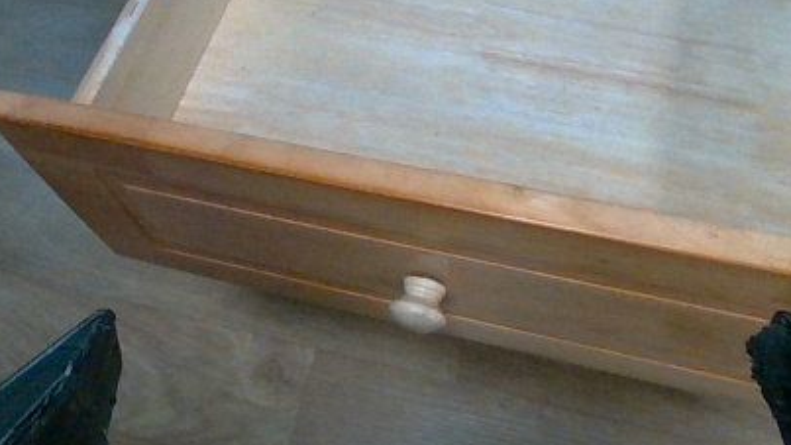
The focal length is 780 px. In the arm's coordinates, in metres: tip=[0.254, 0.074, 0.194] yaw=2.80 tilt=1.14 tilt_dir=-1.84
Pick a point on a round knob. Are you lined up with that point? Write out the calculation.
Round knob: at (421, 304)
Where the gripper would land if it went straight down: below the image
Error right in the image ≈ -0.013 m
Error up in the image ≈ 0.095 m
Image right, in the arm's axes = (cos(yaw), sin(yaw)) = (cos(2.80), sin(2.80)) = (-0.942, 0.335)
Image up, in the arm's axes = (-sin(yaw), cos(yaw)) = (-0.335, -0.942)
Move = error right × image right + error up × image up = -0.013 × (-0.942, 0.335) + 0.095 × (-0.335, -0.942) = (-0.020, -0.094) m
New position = tip + move = (0.254, 0.074) + (-0.020, -0.094) = (0.234, -0.020) m
Distance to move = √((-0.020)² + (-0.094)²) = 0.096 m
Lined up (within 0.02 m)? 0.096 ≥ 0.02, so no
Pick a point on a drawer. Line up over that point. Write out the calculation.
Drawer: at (519, 48)
Where the gripper would land if it went straight down: below the image
Error right in the image ≈ 0.044 m
Error up in the image ≈ 0.251 m
Image right, in the arm's axes = (cos(yaw), sin(yaw)) = (cos(2.80), sin(2.80)) = (-0.942, 0.335)
Image up, in the arm's axes = (-sin(yaw), cos(yaw)) = (-0.335, -0.942)
Move = error right × image right + error up × image up = 0.044 × (-0.942, 0.335) + 0.251 × (-0.335, -0.942) = (-0.126, -0.222) m
New position = tip + move = (0.254, 0.074) + (-0.126, -0.222) = (0.128, -0.148) m
Distance to move = √((-0.126)² + (-0.222)²) = 0.255 m
Lined up to begin with (within 0.02 m)? 0.255 ≥ 0.02, so no
